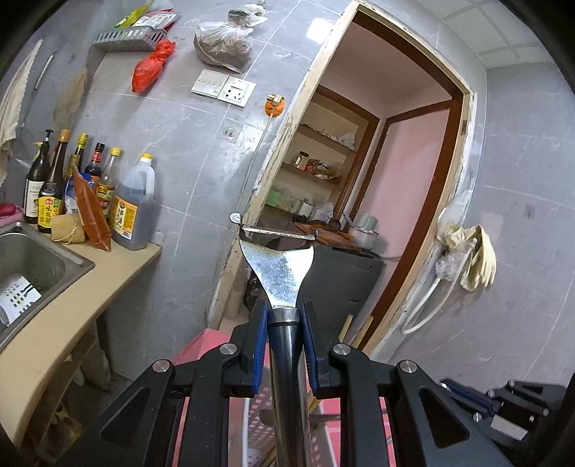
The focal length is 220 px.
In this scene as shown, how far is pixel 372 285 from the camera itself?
1.270 metres

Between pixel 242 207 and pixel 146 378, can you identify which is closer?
pixel 146 378

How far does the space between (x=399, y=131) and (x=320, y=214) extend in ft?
3.338

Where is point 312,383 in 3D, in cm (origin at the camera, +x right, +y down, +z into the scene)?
(1.0, 4.8, 6.9)

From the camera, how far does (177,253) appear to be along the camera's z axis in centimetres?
61.6

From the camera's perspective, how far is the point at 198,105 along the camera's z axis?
495 millimetres

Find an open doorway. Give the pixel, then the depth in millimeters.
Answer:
(377, 180), 1634 millimeters

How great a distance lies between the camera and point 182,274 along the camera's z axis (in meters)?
0.637

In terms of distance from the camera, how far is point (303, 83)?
0.529 meters

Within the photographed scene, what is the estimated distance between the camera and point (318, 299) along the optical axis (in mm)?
1177

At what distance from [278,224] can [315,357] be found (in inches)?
75.22

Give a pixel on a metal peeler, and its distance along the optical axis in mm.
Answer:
(277, 266), 130 mm

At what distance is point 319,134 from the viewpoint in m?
1.794

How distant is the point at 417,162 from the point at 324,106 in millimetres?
1102

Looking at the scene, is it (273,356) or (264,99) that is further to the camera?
(264,99)

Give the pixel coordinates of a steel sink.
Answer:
[32,259]

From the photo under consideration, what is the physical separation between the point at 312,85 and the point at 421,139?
110.3 centimetres

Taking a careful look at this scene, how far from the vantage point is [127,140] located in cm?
48.0

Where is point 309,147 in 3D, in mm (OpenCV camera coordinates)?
(237, -957, 1903)

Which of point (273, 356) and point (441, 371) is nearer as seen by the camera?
point (273, 356)
